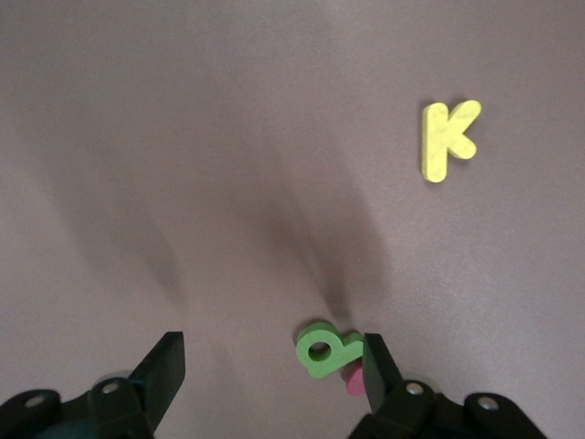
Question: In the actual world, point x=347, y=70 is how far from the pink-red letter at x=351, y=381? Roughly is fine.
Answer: about 6 inches

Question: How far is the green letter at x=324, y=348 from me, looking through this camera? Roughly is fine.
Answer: about 7 inches

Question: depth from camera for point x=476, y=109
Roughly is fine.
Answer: about 6 inches

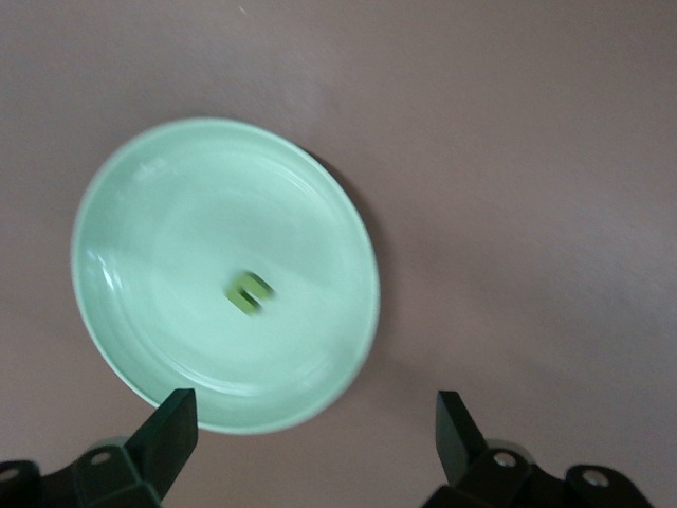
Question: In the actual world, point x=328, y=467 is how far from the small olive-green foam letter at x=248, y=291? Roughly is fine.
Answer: about 6 inches

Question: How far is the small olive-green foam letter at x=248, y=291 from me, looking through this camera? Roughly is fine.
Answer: about 11 inches

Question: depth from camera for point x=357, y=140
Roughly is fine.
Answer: about 10 inches

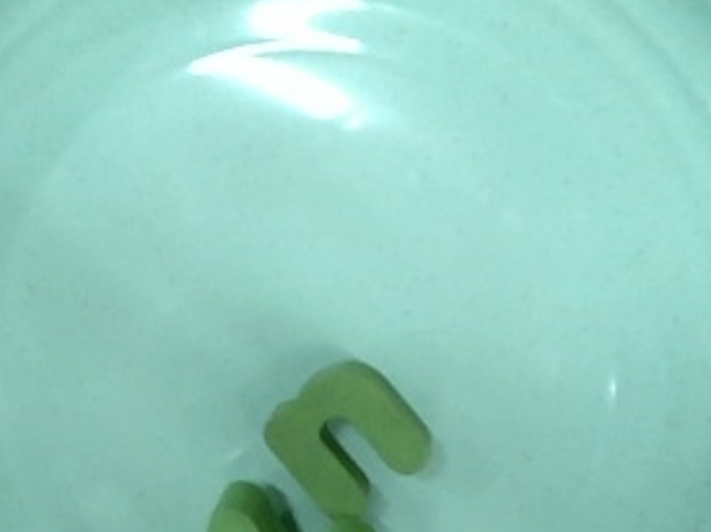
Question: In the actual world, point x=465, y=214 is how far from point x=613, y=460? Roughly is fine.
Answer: about 2 inches

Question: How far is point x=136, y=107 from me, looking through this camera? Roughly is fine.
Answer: about 7 inches

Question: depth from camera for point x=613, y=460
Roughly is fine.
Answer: about 7 inches

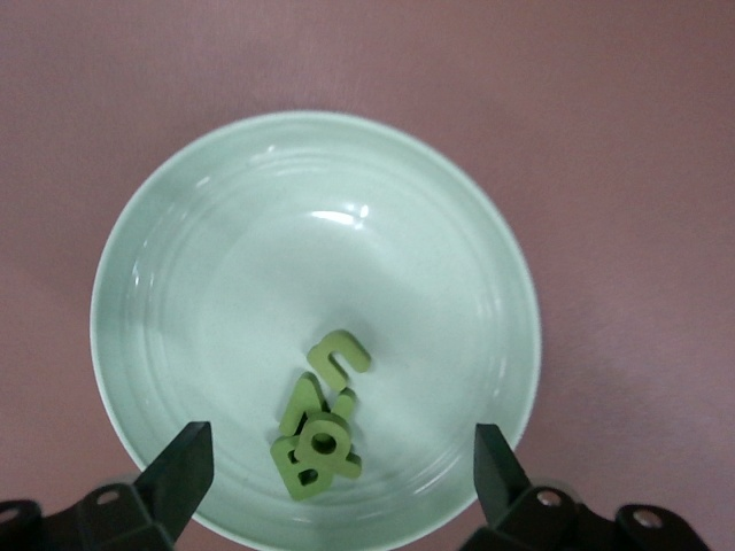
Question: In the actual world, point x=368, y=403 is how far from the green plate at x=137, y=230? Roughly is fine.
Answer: about 5 inches

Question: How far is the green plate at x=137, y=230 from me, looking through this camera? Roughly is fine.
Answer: about 8 inches

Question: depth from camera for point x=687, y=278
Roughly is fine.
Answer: about 8 inches

